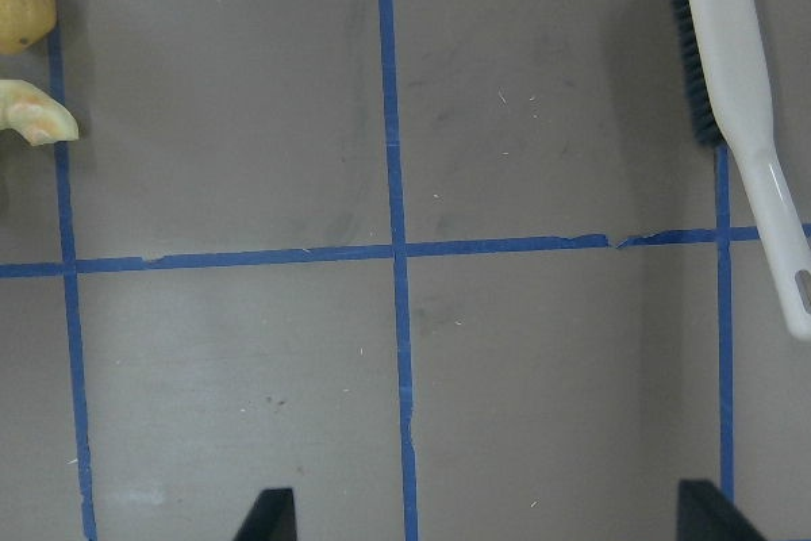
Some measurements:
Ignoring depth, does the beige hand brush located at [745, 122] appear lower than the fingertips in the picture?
no
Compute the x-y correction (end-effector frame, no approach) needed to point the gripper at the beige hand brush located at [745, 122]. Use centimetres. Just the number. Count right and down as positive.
+18.3, -12.8
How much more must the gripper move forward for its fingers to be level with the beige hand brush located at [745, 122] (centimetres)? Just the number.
25.4
